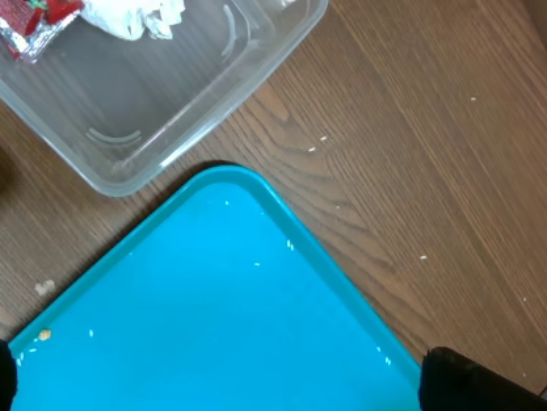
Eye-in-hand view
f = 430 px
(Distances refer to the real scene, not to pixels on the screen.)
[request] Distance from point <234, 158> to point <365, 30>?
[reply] 0.162 m
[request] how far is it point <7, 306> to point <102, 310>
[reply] 0.073 m
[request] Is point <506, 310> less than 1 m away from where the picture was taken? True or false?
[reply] True
